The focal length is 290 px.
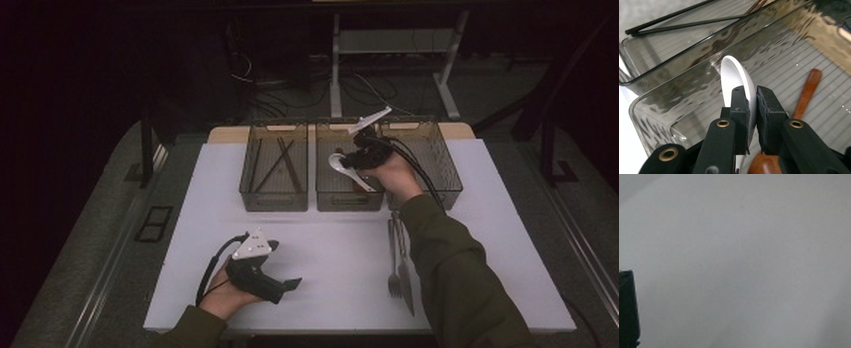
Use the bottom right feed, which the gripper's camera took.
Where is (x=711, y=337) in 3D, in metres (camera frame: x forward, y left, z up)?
(0.136, 0.011, -0.036)

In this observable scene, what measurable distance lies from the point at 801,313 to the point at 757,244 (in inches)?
1.90

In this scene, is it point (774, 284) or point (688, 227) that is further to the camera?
point (688, 227)

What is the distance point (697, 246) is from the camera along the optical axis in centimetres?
16.8

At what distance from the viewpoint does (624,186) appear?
0.19m

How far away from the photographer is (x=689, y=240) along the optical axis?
0.556ft

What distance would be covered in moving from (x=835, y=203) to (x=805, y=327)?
0.315 ft

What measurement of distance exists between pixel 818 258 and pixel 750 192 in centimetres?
6.5

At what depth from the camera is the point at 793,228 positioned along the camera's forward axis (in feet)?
0.59

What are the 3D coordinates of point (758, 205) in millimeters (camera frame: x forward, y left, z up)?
(189, -16, 36)

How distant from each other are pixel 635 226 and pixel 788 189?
0.10 meters

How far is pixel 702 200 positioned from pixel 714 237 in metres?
0.03

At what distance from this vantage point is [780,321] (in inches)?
5.60

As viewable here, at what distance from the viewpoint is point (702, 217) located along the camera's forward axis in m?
0.18

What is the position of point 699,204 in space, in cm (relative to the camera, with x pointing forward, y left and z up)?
(18.8, 2.2, 3.6)

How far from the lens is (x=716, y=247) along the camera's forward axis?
0.17 m

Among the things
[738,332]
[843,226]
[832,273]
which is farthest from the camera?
[843,226]

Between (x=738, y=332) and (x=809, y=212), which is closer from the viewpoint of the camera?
(x=738, y=332)

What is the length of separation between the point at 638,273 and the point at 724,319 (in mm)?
52

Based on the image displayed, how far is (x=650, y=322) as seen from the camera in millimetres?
139

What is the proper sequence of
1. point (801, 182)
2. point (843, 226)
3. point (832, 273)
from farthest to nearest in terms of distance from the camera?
point (801, 182) → point (843, 226) → point (832, 273)

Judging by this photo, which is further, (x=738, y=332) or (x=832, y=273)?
(x=832, y=273)

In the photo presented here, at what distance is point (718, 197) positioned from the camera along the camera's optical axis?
0.630 ft
